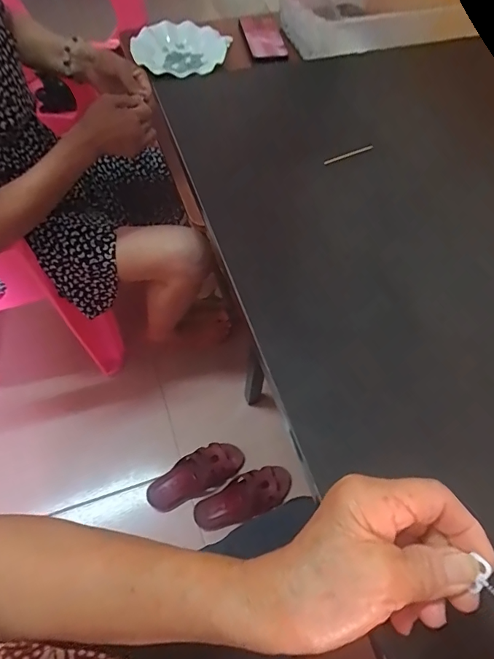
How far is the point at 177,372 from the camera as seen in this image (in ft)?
3.685

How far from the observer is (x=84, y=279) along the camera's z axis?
2.678 feet

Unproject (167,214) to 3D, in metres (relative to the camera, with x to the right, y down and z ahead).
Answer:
(-0.178, -0.258, 0.991)

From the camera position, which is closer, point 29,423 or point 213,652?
point 213,652

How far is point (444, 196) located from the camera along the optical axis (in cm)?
47.8

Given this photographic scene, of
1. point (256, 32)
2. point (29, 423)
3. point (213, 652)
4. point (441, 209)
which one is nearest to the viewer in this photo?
point (213, 652)

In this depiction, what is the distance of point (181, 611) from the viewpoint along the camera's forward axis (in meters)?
0.220

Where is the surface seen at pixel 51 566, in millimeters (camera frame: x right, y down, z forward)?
(-113, 137, 255)

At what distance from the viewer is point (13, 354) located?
1.120 metres

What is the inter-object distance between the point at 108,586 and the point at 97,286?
66.3 cm

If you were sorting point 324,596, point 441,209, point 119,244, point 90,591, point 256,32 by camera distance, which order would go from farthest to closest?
point 256,32 > point 119,244 > point 441,209 > point 90,591 > point 324,596

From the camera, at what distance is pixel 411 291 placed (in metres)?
0.503

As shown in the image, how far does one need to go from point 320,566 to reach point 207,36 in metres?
1.078

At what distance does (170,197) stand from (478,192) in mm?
645

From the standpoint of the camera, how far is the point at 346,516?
8.24 inches

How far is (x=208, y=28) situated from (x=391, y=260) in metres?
0.811

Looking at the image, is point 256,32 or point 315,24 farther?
point 256,32

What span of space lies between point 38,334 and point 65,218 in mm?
398

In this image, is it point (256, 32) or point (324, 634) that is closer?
point (324, 634)

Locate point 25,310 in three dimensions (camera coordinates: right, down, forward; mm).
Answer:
(-508, -44, 1008)

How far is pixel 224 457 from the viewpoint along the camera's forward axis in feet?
3.321

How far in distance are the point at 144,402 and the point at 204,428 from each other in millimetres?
166

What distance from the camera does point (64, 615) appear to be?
9.72 inches
